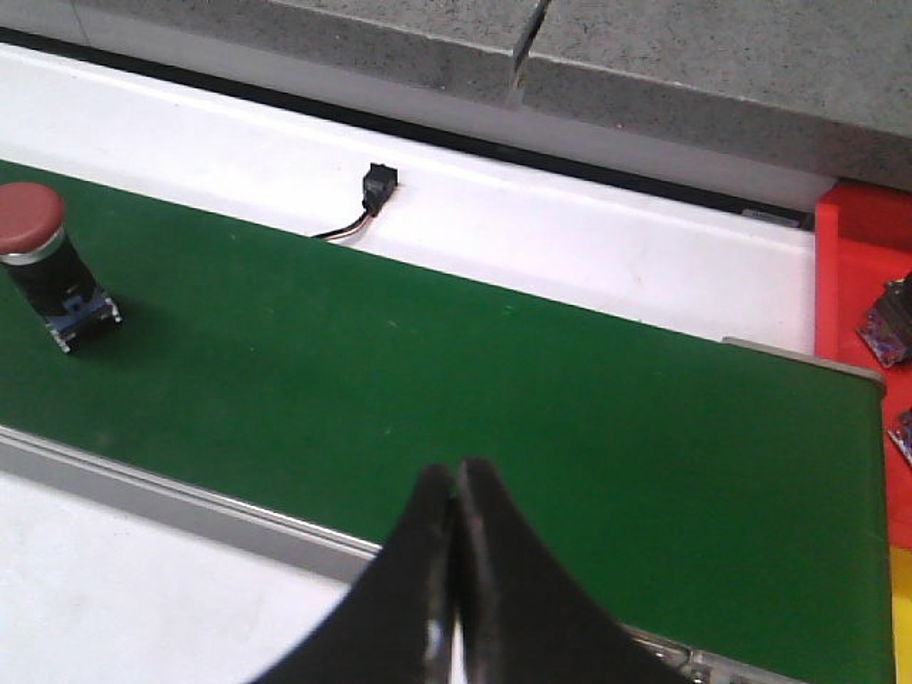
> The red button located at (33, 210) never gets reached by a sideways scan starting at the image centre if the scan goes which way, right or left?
Right.
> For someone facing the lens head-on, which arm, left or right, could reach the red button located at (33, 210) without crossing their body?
Right.
